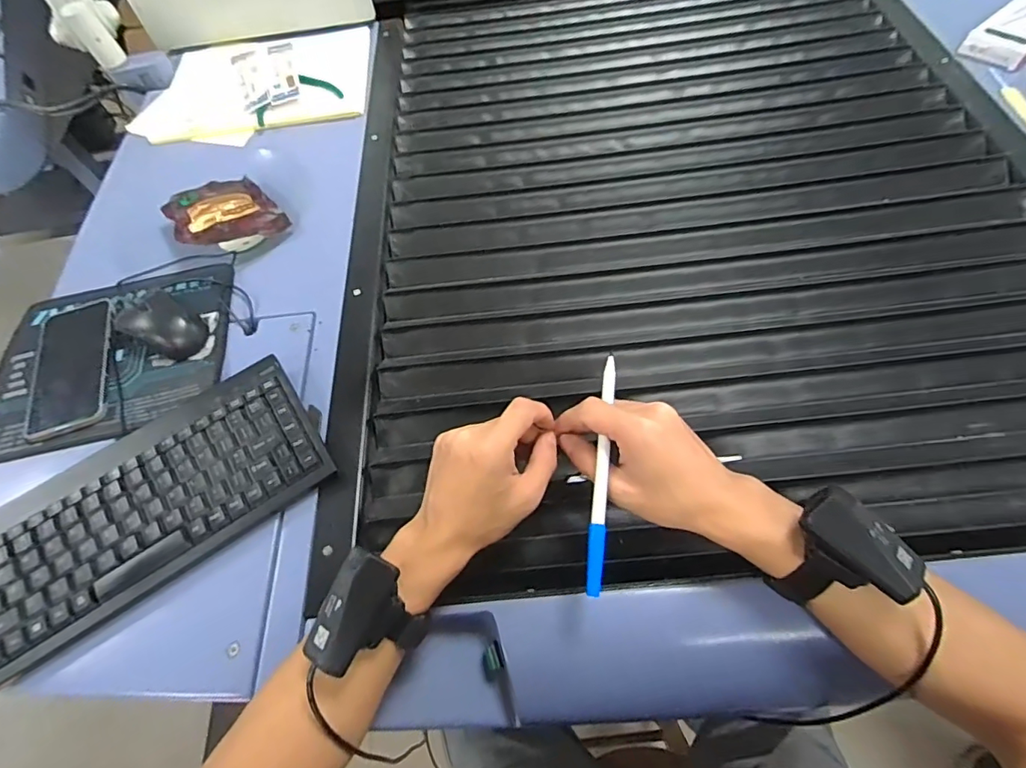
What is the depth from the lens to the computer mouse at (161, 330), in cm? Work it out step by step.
Edges: (127, 304), (204, 347)
Real size parallel to the image plane ≈ 9.4 cm
Apparent size = √((204 - 127)² + (347 - 304)²) = 88 px
Focal length ≈ 510 px
Distance = focal length × real size / apparent size = 510 × 9.4 / 88 = 54.5 cm
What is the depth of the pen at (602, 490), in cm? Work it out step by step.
Edges: (609, 355), (593, 597)
Real size parallel to the image plane ≈ 17.4 cm
Apparent size = √((609 - 593)² + (597 - 355)²) = 243 px
Distance = focal length × real size / apparent size = 510 × 17.4 / 243 = 36.5 cm
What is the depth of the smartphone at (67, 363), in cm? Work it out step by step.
Edges: (71, 309), (64, 434)
Real size parallel to the image plane ≈ 13.3 cm
Apparent size = √((71 - 64)² + (434 - 309)²) = 125 px
Distance = focal length × real size / apparent size = 510 × 13.3 / 125 = 54.3 cm
